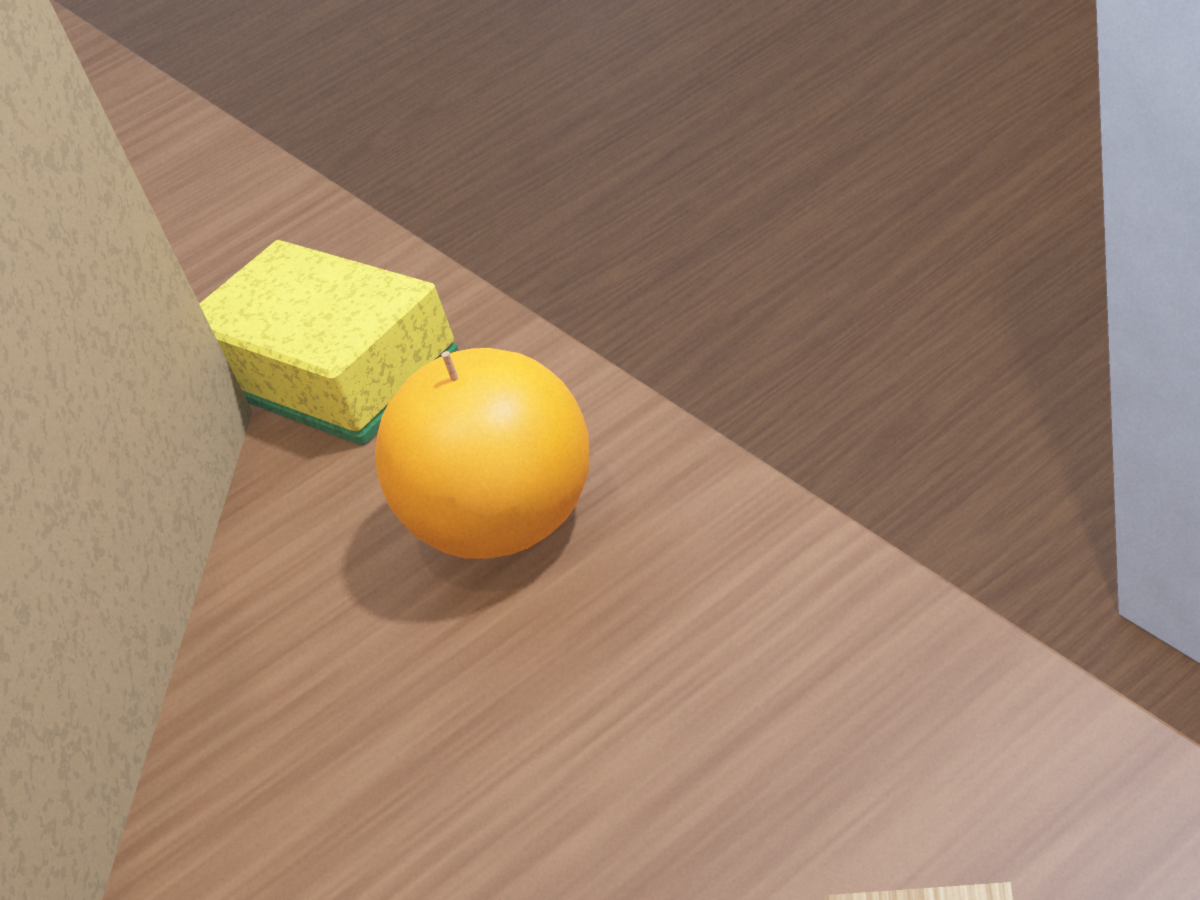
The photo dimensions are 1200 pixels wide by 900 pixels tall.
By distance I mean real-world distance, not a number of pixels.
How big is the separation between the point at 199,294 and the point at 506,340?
0.161 metres

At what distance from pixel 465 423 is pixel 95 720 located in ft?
0.464

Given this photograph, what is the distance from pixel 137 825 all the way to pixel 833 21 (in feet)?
7.044

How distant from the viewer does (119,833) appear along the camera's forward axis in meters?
0.490

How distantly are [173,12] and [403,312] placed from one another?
8.758ft

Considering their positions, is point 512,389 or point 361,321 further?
point 361,321

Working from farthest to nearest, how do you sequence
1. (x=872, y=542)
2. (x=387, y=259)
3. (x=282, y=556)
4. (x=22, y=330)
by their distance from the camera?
(x=387, y=259), (x=282, y=556), (x=872, y=542), (x=22, y=330)

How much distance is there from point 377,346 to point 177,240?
20.1 cm

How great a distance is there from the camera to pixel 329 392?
0.590 meters

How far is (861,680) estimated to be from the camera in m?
0.469

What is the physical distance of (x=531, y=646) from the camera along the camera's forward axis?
0.509 meters

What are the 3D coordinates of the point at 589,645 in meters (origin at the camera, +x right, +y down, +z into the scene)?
(-0.003, 0.060, 0.504)

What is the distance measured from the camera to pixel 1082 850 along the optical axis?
413mm

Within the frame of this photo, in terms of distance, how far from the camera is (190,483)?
572mm

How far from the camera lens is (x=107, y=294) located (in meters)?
0.532

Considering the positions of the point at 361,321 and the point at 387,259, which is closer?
the point at 361,321

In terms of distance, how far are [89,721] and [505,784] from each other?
12.5cm

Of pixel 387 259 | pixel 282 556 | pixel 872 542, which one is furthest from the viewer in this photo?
pixel 387 259

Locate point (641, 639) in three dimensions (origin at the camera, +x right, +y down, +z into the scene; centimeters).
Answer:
(1.3, 5.8, 50.1)

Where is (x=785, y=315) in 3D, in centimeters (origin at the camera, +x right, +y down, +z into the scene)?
(22.1, -16.0, 194.2)

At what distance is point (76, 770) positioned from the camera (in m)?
0.471

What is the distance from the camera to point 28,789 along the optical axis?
17.53 inches
